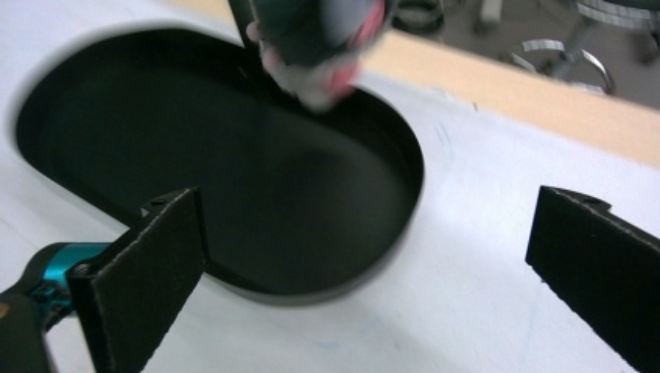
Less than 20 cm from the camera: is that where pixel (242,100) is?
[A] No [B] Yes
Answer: [A]
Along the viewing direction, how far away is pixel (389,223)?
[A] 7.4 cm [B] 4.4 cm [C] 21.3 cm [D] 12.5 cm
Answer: [C]
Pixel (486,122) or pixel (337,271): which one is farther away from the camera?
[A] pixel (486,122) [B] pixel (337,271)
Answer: [A]
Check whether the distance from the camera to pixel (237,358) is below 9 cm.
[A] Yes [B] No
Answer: [B]
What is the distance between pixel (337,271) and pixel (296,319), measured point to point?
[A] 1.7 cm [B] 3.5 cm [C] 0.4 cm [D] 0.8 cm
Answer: [B]
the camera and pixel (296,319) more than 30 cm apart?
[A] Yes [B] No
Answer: [B]
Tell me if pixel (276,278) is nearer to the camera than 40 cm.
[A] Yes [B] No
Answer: [A]
